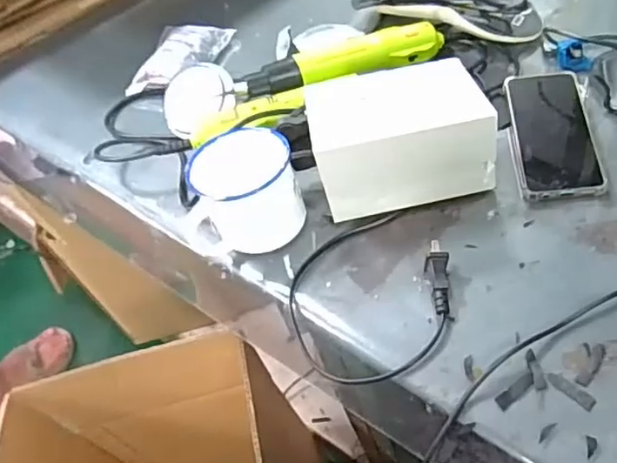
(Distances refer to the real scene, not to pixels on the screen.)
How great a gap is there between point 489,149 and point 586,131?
0.401ft

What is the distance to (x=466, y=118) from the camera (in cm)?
48.9

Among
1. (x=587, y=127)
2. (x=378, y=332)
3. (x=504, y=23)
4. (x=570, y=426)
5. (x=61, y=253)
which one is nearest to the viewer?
(x=570, y=426)

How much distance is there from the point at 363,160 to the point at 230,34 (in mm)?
375

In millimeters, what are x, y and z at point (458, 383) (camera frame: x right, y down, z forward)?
(114, 114, 424)

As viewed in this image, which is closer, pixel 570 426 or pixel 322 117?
pixel 570 426

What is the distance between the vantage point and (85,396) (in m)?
0.90

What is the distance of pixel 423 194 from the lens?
540mm

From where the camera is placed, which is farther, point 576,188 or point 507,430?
point 576,188

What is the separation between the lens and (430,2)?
70.7cm

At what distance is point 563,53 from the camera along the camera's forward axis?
624 millimetres

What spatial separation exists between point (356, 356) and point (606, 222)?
253 mm

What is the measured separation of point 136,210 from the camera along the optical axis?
636 mm

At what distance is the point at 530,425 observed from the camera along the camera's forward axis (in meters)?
0.39

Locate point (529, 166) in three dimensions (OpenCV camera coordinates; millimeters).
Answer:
(215, -63, 536)

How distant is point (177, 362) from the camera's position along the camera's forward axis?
0.91 m

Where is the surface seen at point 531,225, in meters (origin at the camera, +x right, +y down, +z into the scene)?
(0.204, -0.005, 0.503)

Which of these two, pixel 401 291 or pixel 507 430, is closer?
pixel 507 430

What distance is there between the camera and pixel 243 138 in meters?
0.53

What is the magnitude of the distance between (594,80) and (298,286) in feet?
1.32

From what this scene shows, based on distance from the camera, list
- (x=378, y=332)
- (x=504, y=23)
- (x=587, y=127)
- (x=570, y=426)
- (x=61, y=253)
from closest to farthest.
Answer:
(x=570, y=426)
(x=378, y=332)
(x=587, y=127)
(x=504, y=23)
(x=61, y=253)

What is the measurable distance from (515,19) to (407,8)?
13.4 centimetres

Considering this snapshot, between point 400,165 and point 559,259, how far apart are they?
0.16 metres
